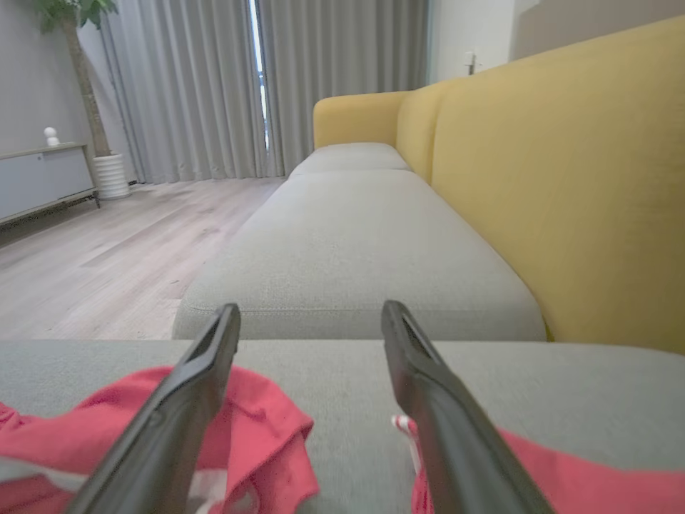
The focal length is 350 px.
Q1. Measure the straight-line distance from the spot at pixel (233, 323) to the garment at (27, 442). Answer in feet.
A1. 0.4

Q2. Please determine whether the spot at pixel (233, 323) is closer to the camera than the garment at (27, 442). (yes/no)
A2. Yes.

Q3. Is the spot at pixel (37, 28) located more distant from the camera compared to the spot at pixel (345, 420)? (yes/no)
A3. Yes.

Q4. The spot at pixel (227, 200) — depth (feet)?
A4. 8.8

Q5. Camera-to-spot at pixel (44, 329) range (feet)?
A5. 3.4

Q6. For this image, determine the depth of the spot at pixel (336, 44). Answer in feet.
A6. 10.4

